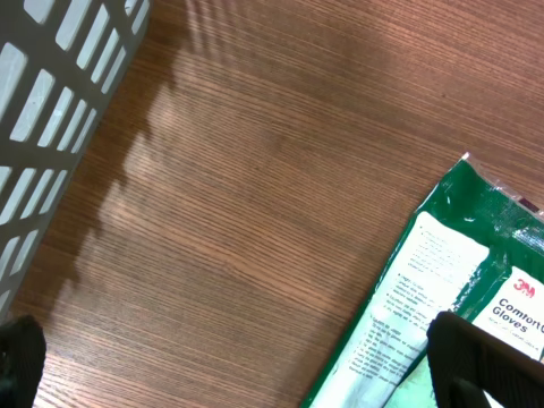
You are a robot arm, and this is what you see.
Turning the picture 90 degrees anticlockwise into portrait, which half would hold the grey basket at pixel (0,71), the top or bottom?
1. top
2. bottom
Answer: 2
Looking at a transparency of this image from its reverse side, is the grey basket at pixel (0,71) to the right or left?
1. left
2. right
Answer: 2
